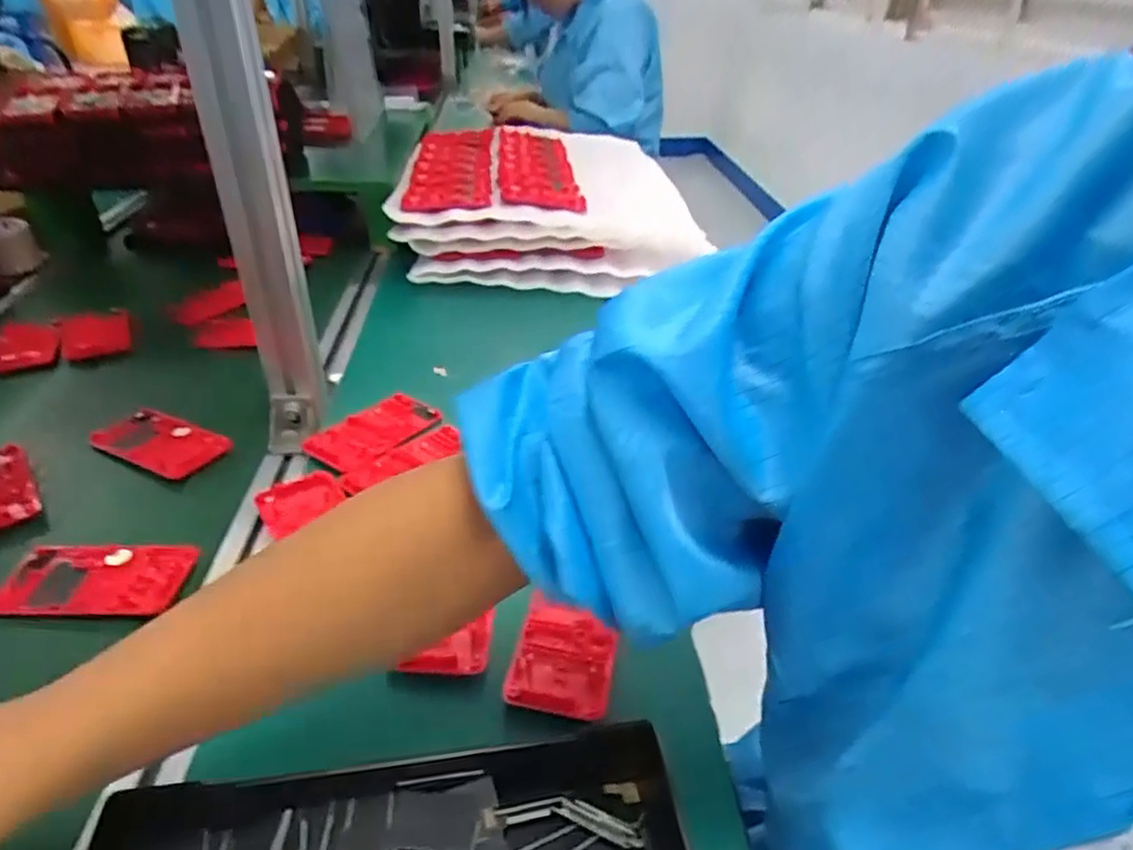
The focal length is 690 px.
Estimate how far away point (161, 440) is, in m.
0.607
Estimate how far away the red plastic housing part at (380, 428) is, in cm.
63.2
